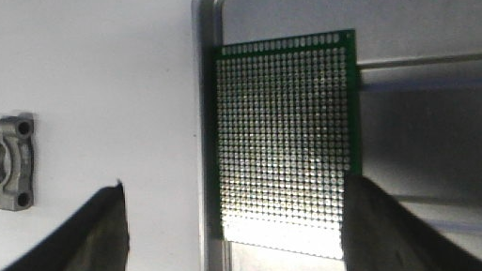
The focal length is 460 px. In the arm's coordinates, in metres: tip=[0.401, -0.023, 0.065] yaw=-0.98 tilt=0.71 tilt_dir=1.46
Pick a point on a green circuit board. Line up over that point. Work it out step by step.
Green circuit board: pixel (287, 143)
Going straight down, the gripper lands at: (324, 187)
Offset right in the image ≈ -0.015 m
Offset up in the image ≈ 0.016 m
Image right, in the arm's axes = (cos(yaw), sin(yaw)) = (cos(-0.98), sin(-0.98)) = (0.557, -0.830)
Image up, in the arm's axes = (-sin(yaw), cos(yaw)) = (0.830, 0.557)
Move = offset right × image right + offset up × image up = -0.015 × (0.557, -0.830) + 0.016 × (0.830, 0.557) = (0.005, 0.021) m
New position = tip + move = (0.401, -0.023) + (0.005, 0.021) = (0.406, -0.002) m
Distance to move = √(0.005² + 0.021²) = 0.022 m
Lined up before the move (within 0.02 m)? 0.022 ≥ 0.02, so no
